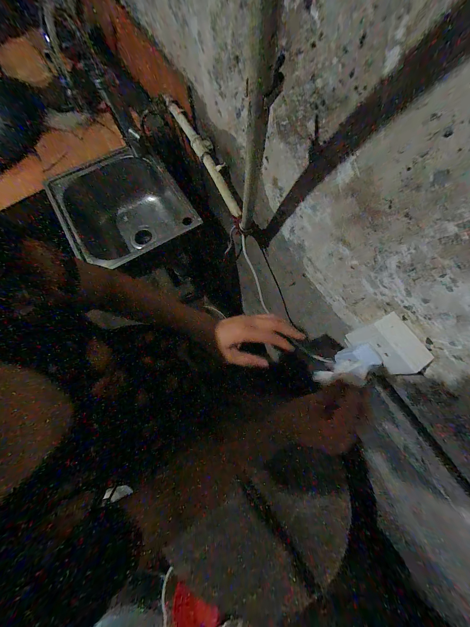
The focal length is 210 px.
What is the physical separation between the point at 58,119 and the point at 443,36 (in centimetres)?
93.0

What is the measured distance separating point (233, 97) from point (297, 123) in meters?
0.177

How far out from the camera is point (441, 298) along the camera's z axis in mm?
252

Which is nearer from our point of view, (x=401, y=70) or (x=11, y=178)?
(x=401, y=70)

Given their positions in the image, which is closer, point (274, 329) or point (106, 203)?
point (274, 329)

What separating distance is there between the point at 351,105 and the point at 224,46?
0.287 metres

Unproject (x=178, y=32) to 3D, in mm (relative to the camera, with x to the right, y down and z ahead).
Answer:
(-117, -584, 440)

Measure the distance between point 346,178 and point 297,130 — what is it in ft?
0.363

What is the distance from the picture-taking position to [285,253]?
1.699 feet

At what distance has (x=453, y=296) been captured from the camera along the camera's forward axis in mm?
241

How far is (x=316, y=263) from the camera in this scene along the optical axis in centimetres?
43.6

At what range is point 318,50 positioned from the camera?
238 millimetres

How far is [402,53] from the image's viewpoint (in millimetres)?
182

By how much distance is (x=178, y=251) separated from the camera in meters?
0.720

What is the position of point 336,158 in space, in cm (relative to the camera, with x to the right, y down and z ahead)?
(13.6, -20.6, 28.2)

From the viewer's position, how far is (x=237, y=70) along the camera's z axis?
36.1cm

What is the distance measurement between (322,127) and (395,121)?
0.097m

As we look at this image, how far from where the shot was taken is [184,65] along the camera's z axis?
1.622 feet

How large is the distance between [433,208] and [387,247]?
0.066m

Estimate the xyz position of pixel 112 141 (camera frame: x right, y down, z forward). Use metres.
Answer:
(-0.407, -0.570, 0.701)

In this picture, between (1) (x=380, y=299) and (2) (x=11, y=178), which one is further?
(2) (x=11, y=178)

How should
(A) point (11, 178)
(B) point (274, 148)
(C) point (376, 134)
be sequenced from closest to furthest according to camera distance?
(C) point (376, 134) < (B) point (274, 148) < (A) point (11, 178)

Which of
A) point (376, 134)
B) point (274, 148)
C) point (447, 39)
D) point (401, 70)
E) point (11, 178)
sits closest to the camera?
point (447, 39)
